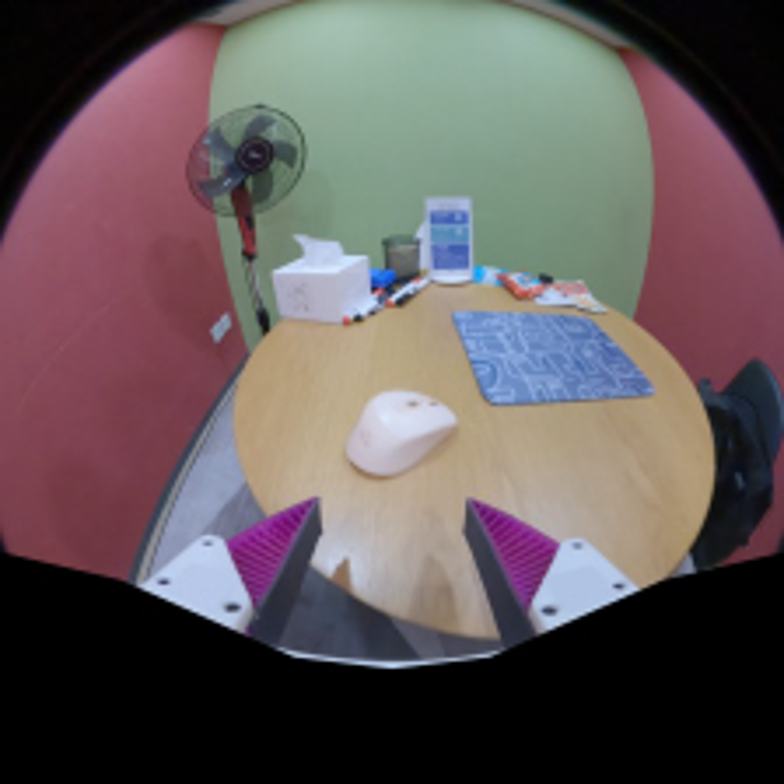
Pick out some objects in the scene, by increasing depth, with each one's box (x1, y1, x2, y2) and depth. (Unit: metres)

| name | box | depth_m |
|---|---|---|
| white computer mouse | [346, 392, 458, 476] | 0.265 |
| blue patterned mouse pad | [452, 312, 654, 406] | 0.405 |
| white tissue box | [273, 256, 371, 322] | 0.488 |
| white sign stand | [424, 196, 472, 284] | 0.575 |
| marker pen | [385, 280, 430, 308] | 0.580 |
| dark green cup | [382, 234, 420, 280] | 0.615 |
| white wall socket | [210, 312, 231, 343] | 1.439 |

